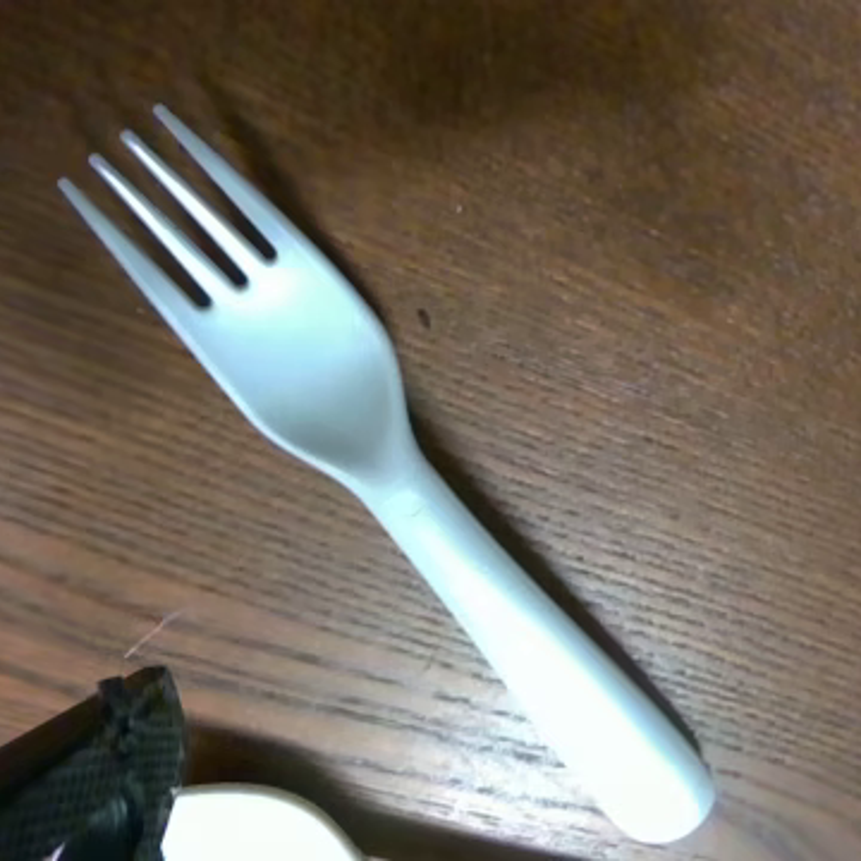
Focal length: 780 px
> Does aligning the hand with the white fork involve moving right? Reply YES or NO.
NO.
> How far ahead of the fingertips is the white fork, measured along the gripper's pointing direction? Answer in millimeters.
41 mm.
> Figure out if the end effector must move up or down in its own image frame to point at the white fork.
Up.
